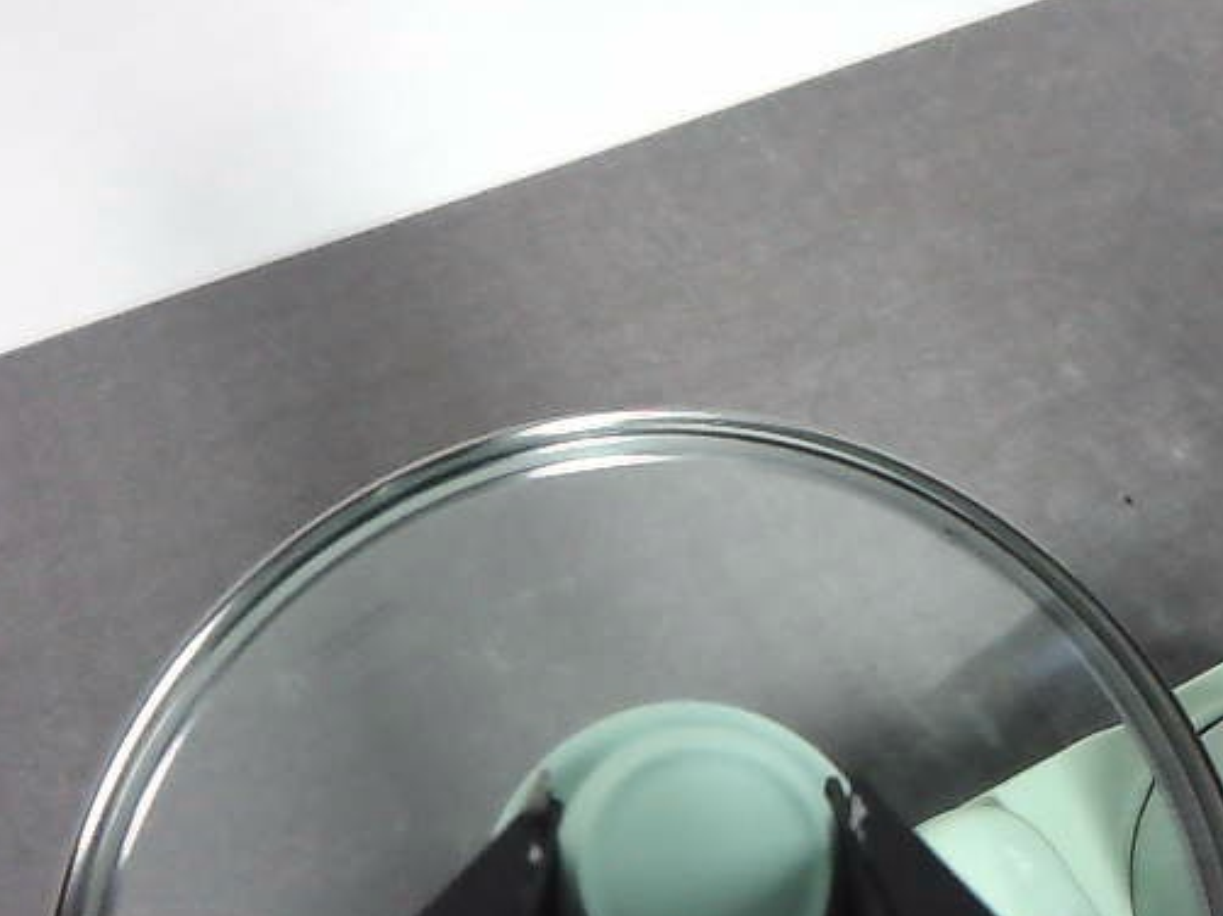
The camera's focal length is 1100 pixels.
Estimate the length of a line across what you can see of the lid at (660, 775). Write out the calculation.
True size ≈ 14.9 cm
Opposite edges: (105, 775), (1209, 775)
Size in the image = 1209 - 105 = 1104 px
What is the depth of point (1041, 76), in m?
0.62
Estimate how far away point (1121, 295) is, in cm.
55.8
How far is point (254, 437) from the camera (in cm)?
49.0
